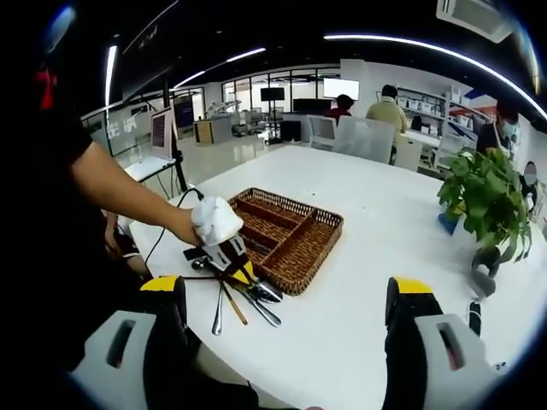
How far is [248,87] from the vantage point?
5.60 meters

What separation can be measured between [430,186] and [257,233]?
90.6cm

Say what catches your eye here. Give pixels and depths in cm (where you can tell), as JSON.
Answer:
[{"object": "potted plant", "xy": [483, 196]}, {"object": "utensils", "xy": [252, 301], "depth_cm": 32.0}, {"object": "basket", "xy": [286, 235]}]

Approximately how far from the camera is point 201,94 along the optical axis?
5.57 m

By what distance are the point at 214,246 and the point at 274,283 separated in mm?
143

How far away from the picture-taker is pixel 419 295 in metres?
0.06

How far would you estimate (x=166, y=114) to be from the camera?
628mm

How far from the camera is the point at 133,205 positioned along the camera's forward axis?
243mm

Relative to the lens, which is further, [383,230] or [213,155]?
[213,155]

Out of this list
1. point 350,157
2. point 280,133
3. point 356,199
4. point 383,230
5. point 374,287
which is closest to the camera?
point 374,287

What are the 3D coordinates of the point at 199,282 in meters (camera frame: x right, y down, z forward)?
(-0.199, 0.196, 0.356)

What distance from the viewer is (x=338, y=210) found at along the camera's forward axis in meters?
0.59

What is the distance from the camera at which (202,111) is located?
18.606 feet

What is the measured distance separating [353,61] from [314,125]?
400.4cm

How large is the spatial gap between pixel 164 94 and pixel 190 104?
20.241 feet

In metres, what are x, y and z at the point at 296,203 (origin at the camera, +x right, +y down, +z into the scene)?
(0.036, 0.015, 0.556)

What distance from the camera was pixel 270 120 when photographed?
5.16m

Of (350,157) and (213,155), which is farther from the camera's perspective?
(213,155)
